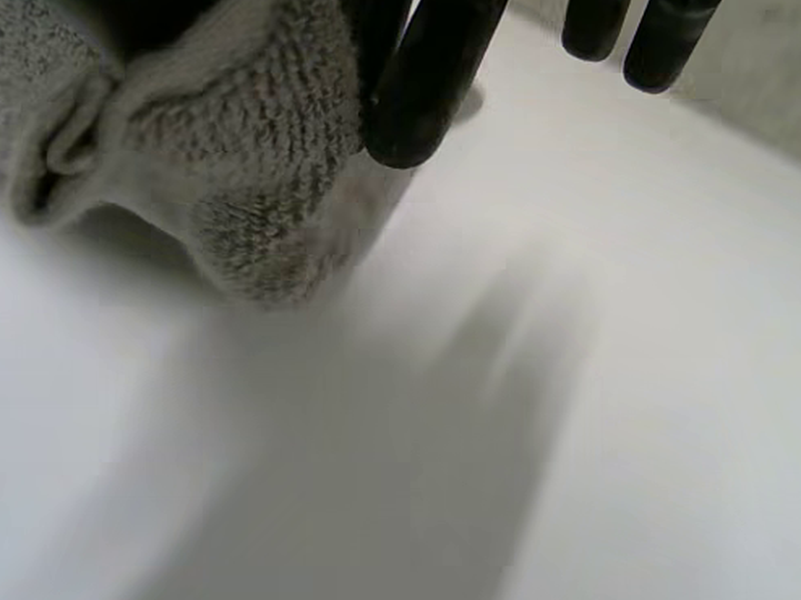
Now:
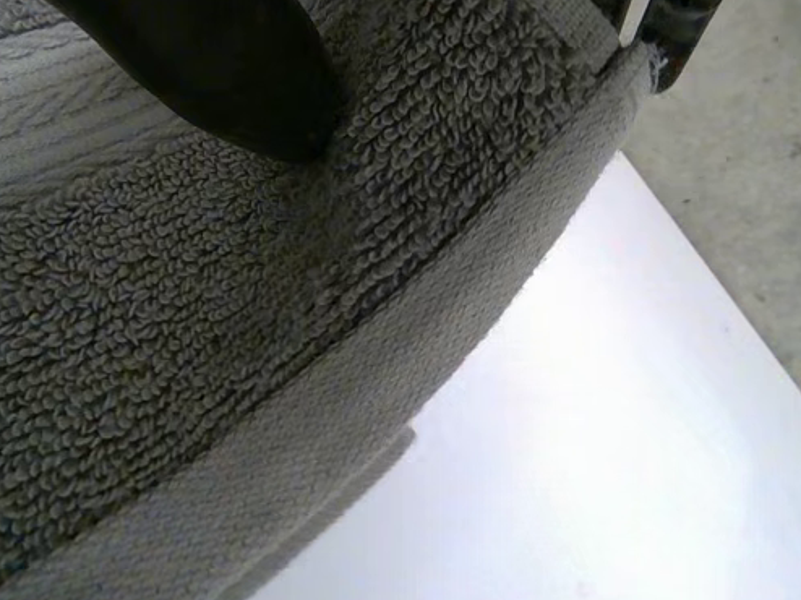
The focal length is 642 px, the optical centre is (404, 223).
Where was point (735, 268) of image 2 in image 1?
[762, 125]
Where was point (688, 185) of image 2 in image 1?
[697, 79]
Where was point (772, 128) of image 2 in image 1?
[742, 9]
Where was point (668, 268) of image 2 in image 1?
[710, 144]
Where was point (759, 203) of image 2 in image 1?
[757, 68]
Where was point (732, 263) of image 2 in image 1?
[757, 122]
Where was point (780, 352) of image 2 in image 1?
out of view
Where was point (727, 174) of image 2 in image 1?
[723, 57]
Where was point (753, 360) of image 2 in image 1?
out of view
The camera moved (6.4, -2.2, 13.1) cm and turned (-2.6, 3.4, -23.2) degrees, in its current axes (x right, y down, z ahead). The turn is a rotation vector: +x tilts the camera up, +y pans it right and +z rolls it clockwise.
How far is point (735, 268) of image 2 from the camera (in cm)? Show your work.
In image 1: (762, 125)
Lens distortion: small
With the camera's turn undone = (762, 125) rotated by (2.6, -3.4, 23.2) degrees = (730, 237)
Parallax in y = 237 - 268 = -31 px
Pixels from centre = 237 - 223 = 14 px
Depth = (focal length · move down - pixels from centre · move ahead) / parallax = (642 · (-2.2) - 14 · 13.1) / (-31) = (-1412.4 - 183.4) / (-31) = -1595.8 / (-31) = 51.5 cm
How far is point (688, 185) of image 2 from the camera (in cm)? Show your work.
In image 1: (697, 79)
Lens distortion: small
With the camera's turn undone = (697, 79) rotated by (2.6, -3.4, 23.2) degrees = (693, 171)
Parallax in y = 171 - 185 = -14 px
Pixels from centre = 171 - 223 = -52 px
Depth = (focal length · move down - pixels from centre · move ahead) / parallax = (642 · (-2.2) - (-52) · 13.1) / (-14) = (-1412.4 - (-681.2)) / (-14) = -731.2 / (-14) = 52.2 cm
